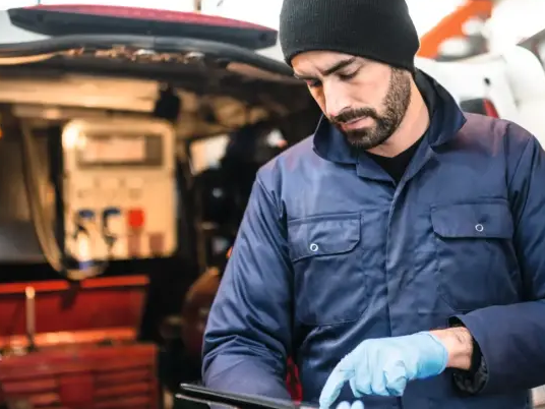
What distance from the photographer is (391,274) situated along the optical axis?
4.21 feet

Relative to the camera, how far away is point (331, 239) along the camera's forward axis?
1.32 meters

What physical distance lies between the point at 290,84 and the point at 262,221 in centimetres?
141

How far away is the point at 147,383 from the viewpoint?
12.5 feet

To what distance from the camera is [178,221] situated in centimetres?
423

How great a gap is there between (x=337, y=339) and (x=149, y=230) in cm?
292

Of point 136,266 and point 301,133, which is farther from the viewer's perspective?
point 136,266

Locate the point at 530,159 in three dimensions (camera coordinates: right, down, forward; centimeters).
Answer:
(48, -8, 129)

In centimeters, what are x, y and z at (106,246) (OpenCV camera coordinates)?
(-96, 24, 400)

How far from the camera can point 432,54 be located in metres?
2.05

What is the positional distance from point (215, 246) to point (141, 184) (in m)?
0.65

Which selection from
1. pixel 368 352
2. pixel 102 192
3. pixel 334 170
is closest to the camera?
pixel 368 352

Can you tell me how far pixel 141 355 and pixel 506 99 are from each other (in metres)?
2.57

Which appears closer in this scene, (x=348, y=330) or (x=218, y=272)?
(x=348, y=330)

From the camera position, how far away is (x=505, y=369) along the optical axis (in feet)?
3.73

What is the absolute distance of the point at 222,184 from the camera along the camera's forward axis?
375 cm

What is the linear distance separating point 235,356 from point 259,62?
45.1 inches

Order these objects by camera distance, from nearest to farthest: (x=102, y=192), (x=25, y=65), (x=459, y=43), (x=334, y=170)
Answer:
1. (x=334, y=170)
2. (x=459, y=43)
3. (x=25, y=65)
4. (x=102, y=192)

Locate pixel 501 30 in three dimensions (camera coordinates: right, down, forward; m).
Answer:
(0.61, -0.46, 1.86)

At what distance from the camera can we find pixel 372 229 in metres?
1.31

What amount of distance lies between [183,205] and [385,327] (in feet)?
9.99

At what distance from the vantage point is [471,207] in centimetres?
128

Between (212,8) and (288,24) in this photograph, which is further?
(212,8)
